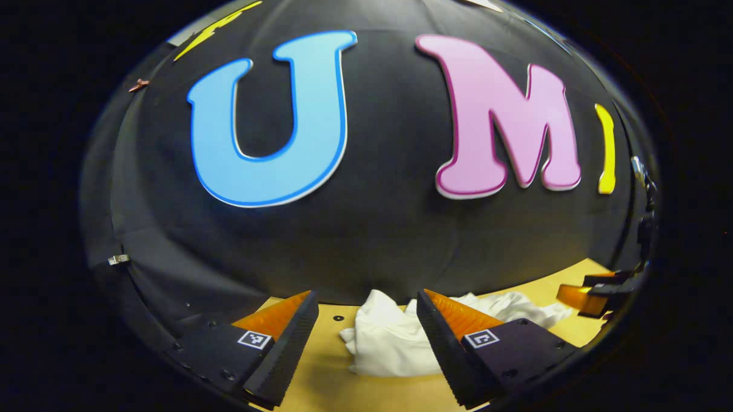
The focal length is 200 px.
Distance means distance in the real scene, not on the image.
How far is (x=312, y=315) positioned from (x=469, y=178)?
0.266 metres

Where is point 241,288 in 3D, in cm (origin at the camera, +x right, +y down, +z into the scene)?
(-35.6, 26.4, 42.2)

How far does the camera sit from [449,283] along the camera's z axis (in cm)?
35.2

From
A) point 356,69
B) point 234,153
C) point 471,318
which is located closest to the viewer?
point 471,318

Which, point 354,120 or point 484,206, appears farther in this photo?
point 484,206

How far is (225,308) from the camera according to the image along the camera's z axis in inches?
15.18

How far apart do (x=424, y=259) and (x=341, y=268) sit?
0.152 metres

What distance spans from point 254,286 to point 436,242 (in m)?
0.459

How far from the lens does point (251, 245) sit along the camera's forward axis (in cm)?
33.0

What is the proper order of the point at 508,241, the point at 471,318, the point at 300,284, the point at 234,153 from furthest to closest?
the point at 300,284, the point at 508,241, the point at 234,153, the point at 471,318

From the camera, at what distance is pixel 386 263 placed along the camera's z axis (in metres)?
0.327

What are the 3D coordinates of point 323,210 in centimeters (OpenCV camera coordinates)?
(-6.4, 0.8, 28.4)

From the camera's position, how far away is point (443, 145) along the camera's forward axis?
0.237 metres

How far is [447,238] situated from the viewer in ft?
0.973

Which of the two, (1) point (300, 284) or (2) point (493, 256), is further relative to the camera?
(1) point (300, 284)

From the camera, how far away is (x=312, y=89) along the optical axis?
8.39 inches

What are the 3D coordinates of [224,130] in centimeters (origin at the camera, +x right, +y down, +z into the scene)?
(-23.0, -14.1, 23.1)

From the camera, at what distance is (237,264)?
14.33 inches

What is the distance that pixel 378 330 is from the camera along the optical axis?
0.304m

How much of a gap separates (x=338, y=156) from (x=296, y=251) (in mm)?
207

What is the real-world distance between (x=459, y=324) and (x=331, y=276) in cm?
31.5

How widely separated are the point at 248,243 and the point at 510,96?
556mm
